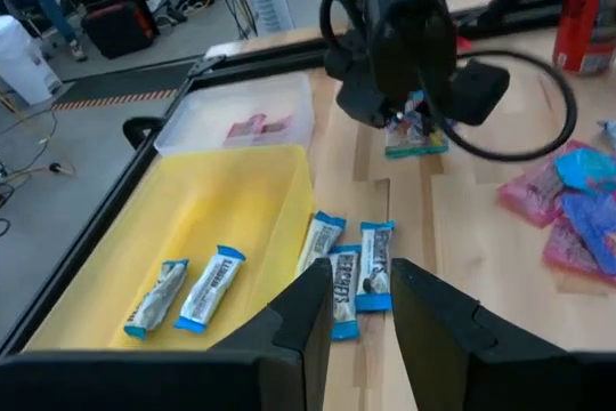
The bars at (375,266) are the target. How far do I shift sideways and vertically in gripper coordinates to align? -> Right by 30 mm, then down by 100 mm.
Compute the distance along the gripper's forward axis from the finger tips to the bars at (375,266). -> 186 mm.
